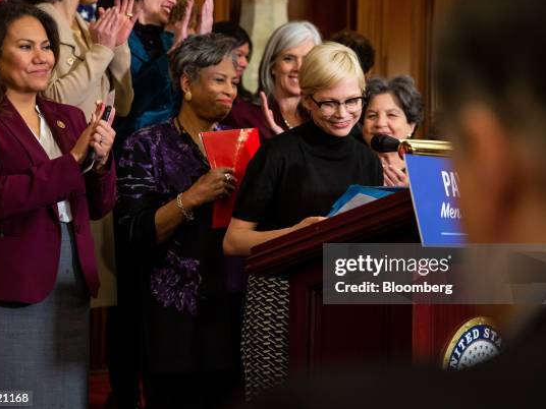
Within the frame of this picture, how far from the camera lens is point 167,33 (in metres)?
4.46

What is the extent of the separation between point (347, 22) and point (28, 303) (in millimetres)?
3379

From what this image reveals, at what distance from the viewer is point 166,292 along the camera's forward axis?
3490mm

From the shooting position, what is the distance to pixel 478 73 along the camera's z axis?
2.28 ft

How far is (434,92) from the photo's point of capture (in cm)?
84

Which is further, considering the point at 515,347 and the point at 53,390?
the point at 53,390

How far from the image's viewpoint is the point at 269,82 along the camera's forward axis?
4324 millimetres

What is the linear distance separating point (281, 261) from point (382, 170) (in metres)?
0.98

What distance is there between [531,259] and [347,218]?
1.33m

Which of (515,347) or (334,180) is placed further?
(334,180)

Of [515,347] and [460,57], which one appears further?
[460,57]

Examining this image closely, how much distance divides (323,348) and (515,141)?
1639 millimetres

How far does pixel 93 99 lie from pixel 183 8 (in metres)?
0.79

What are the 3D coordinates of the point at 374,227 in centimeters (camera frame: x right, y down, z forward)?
(21, 5, 210)

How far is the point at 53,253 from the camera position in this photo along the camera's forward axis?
3.14 meters

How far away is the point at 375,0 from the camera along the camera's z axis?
19.5 feet

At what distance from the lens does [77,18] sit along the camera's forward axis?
413cm

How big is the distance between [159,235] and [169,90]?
3.05 ft

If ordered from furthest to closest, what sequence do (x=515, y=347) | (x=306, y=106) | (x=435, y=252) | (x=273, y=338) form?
(x=306, y=106), (x=273, y=338), (x=435, y=252), (x=515, y=347)

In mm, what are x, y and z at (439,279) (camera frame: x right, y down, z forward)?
(337, 151, 2082)

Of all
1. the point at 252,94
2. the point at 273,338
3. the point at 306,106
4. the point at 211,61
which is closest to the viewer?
the point at 273,338

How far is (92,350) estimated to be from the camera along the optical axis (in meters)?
4.82

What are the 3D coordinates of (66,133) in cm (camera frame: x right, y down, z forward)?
(-66, -23, 330)
